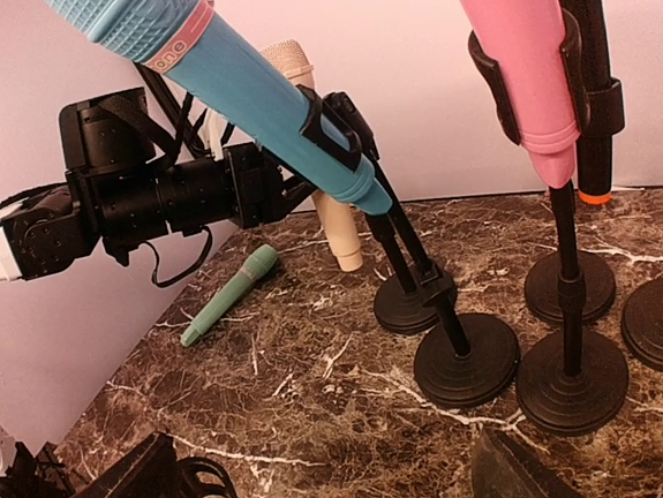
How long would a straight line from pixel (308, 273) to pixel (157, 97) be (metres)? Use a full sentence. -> The actual distance between pixel (308, 273) and pixel (157, 97) is close to 0.569 metres.
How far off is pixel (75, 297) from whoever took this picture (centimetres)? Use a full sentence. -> Pixel (75, 297) appears at a camera distance of 67.5 centimetres.
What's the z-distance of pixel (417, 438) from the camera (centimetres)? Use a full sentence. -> Pixel (417, 438) has a depth from the camera of 34.6 centimetres.
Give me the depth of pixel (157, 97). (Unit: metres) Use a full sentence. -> Pixel (157, 97) sits 0.823 metres from the camera.
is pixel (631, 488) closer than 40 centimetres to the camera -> yes
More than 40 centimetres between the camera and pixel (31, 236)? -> no
